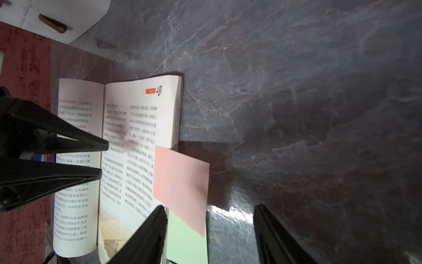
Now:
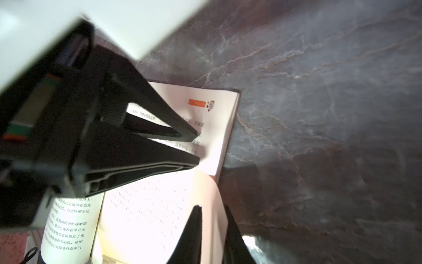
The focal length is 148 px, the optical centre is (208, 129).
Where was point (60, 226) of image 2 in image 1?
[65, 221]
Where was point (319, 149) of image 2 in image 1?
[245, 102]
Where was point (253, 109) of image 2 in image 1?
[199, 83]
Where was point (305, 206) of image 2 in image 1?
[240, 150]
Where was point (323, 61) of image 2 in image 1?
[241, 30]
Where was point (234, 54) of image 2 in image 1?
[180, 39]
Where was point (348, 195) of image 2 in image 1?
[266, 133]
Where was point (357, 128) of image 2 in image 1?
[266, 79]
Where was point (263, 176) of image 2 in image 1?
[211, 136]
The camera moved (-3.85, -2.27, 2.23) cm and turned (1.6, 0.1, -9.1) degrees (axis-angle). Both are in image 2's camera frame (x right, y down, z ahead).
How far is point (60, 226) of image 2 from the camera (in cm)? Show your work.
Same point in image 1: (65, 221)
Lens distortion: small, but non-square pixels can throw off triangulation
Depth by eye: about 20.4 cm
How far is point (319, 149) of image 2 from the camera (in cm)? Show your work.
Same point in image 1: (245, 102)
Lens distortion: small
Corrected for the turn = (245, 102) rotated by (-1.6, -0.1, 9.1) degrees = (248, 112)
Parallax in x = 248 - 319 = -71 px
Pixels from centre = 248 - 208 = 40 px
Depth = (focal length * move right - pixels from centre * move ahead) / parallax = (148 * (-3.85) - 40 * 2.23) / (-71) = (-569.8 - 89.2) / (-71) = -659 / (-71) = 9.3 cm
